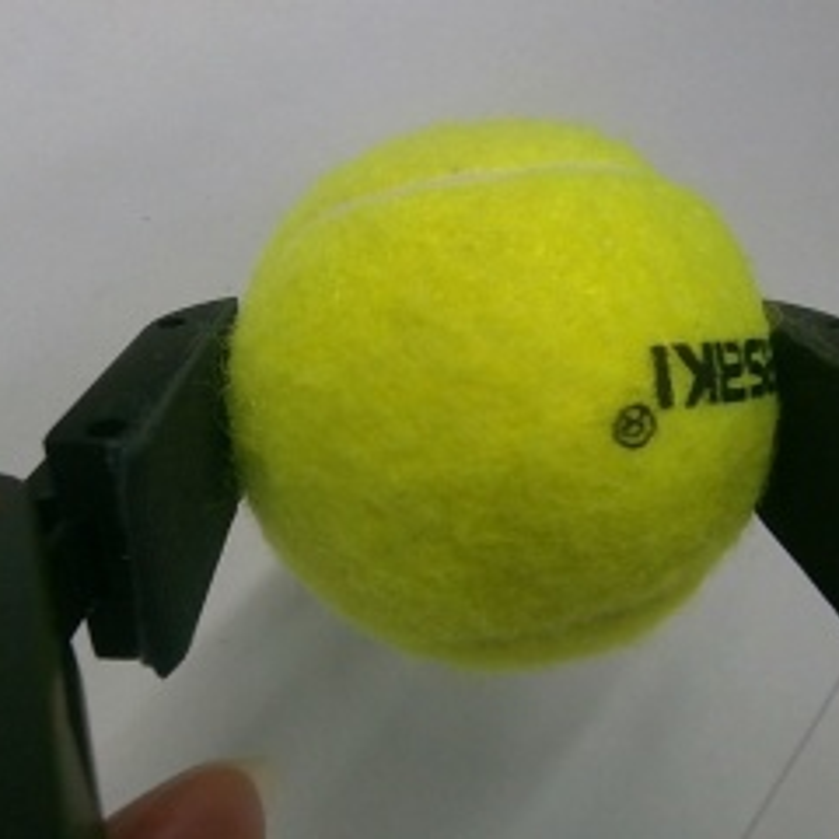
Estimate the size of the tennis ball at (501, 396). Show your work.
True size ~ 6.5 cm
Endpoints: (467, 123), (535, 661)
Apparent size = sqrt((535 - 467)**2 + (661 - 123)**2) = 542 px
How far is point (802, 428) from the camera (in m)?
0.09
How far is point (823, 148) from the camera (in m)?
0.23
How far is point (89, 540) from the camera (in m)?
0.08
